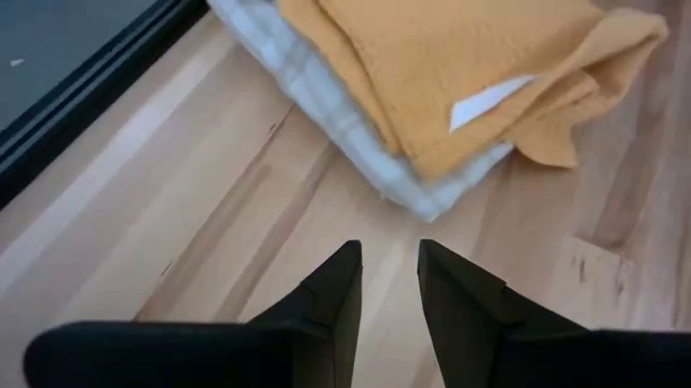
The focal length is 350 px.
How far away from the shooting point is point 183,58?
0.314m

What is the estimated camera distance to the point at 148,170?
263 mm

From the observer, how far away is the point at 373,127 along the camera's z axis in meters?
0.218

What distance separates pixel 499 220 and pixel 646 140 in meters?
0.142

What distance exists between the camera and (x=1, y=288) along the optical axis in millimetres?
226

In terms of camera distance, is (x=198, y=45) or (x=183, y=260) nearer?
(x=183, y=260)

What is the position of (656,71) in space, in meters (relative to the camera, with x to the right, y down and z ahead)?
(0.265, -0.108, 0.297)

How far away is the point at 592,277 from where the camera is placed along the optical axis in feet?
0.726

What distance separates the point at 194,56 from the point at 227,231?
17.8 centimetres

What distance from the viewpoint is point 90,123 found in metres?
0.281

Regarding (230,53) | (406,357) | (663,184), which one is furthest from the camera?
(230,53)

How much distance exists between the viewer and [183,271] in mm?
228

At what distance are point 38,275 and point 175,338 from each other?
0.897ft

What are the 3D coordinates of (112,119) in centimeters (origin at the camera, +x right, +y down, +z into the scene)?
(-19.4, -6.5, 28.5)

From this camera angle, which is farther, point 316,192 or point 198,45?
point 198,45

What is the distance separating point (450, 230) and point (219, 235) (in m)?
0.158

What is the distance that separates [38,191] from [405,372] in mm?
289

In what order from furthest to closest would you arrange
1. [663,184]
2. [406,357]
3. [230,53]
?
[230,53] → [663,184] → [406,357]

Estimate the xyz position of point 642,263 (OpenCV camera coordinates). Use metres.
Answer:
(0.191, 0.043, 0.224)

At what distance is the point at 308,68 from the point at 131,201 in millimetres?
160

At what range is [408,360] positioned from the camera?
0.202m

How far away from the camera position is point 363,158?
8.79 inches
